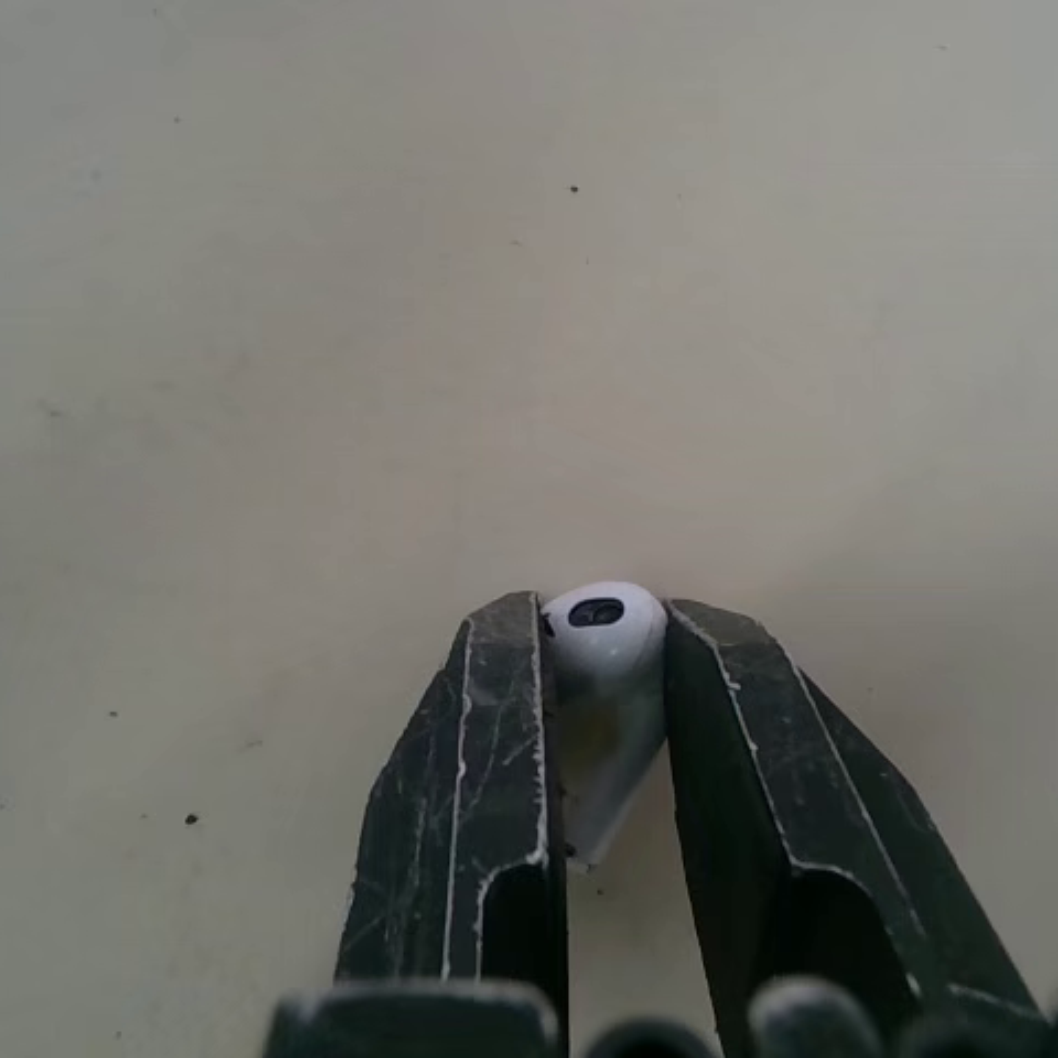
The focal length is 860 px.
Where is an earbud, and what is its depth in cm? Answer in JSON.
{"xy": [605, 640], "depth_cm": 9.1}
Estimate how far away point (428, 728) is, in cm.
7.0
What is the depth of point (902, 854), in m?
0.061
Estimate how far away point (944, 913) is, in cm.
5.8
